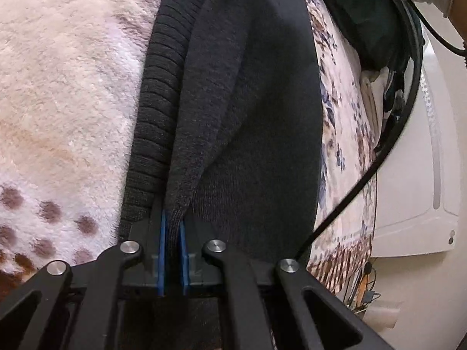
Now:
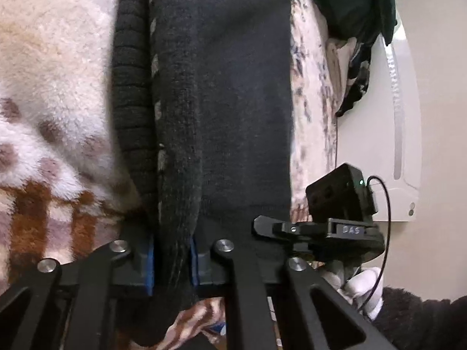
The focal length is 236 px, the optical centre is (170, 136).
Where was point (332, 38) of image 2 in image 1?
[365, 71]
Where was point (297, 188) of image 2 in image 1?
[328, 240]
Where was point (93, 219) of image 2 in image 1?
hidden
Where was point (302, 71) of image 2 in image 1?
[334, 119]
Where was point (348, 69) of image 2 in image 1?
[383, 102]
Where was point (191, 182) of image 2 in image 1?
moved
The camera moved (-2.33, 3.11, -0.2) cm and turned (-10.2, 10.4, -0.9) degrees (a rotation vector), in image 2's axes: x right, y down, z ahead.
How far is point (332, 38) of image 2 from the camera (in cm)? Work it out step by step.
Same point in image 1: (365, 71)
Lens distortion: too large to triangulate
Depth ≈ 73.7 cm
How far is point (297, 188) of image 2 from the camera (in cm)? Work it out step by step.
Same point in image 1: (328, 240)
Lens distortion: too large to triangulate
Depth ≈ 35.6 cm
